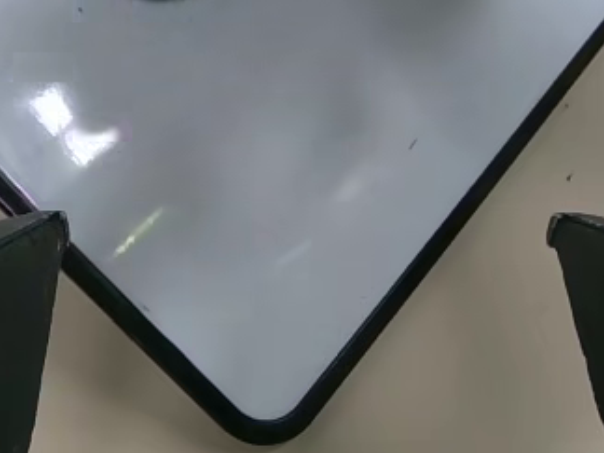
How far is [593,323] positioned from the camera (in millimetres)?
99

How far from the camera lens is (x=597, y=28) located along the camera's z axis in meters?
0.204

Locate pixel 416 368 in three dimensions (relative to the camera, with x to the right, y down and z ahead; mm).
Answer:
(26, 32, 170)

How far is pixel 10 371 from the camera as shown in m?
0.079

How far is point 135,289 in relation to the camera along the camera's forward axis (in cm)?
14.5

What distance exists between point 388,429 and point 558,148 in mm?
91

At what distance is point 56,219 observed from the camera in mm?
107

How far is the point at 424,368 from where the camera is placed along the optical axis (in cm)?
17.0

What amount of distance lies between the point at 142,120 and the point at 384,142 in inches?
2.22

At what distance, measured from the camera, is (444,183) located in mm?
176

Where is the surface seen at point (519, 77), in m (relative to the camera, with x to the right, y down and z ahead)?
(0.055, -0.038, 0.190)

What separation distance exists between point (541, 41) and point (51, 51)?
125 mm

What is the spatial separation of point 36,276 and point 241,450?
0.086 meters

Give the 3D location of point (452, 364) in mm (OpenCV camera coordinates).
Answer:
(33, 31, 169)

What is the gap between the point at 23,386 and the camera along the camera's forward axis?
0.083 metres

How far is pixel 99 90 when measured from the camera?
0.486ft

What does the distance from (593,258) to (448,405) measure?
0.238 feet
